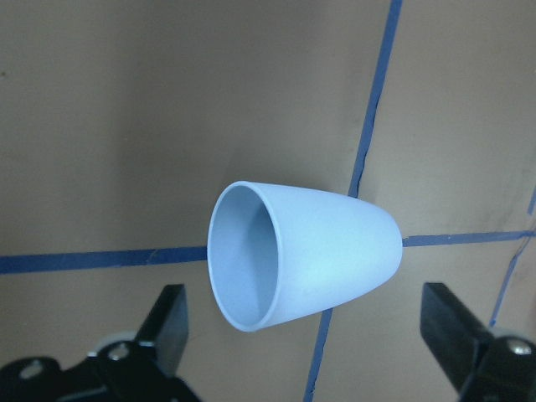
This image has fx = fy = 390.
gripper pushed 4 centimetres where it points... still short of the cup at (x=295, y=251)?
no
